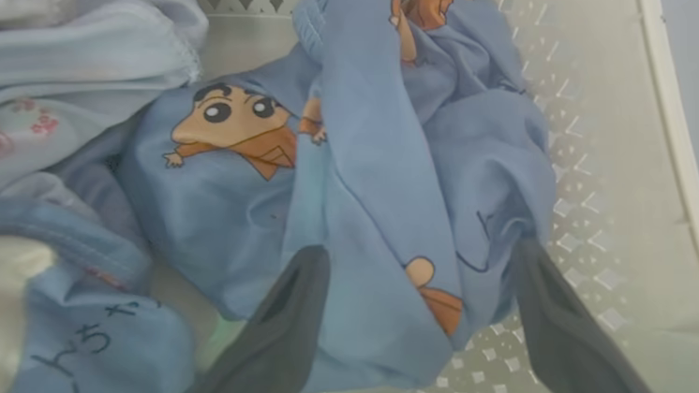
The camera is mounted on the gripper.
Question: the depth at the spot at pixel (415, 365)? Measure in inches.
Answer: 5.4

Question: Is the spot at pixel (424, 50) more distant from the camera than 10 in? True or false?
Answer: False.

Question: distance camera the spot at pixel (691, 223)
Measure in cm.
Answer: 11.2

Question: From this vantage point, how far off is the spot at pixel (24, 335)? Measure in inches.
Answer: 5.6

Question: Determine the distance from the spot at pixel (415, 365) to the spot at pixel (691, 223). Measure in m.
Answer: 0.090

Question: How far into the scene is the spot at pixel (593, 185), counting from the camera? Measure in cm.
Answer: 14.1

